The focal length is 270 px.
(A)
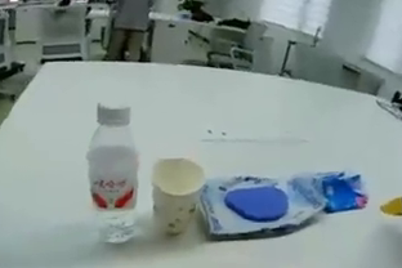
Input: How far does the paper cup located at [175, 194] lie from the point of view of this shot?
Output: 30.7 centimeters.
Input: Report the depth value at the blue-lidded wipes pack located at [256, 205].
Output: 42.1 centimeters.
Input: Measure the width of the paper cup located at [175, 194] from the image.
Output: 5.4 centimeters.
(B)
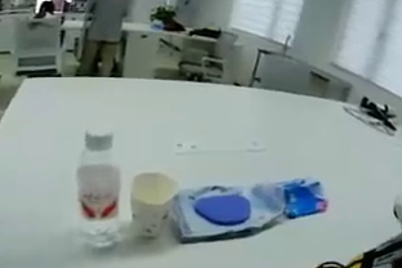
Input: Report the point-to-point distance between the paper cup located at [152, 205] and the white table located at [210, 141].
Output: 40.8 centimeters.
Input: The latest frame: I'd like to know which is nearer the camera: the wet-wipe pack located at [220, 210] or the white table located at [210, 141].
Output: The wet-wipe pack.
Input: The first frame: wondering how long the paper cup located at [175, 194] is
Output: 10.3 centimeters.
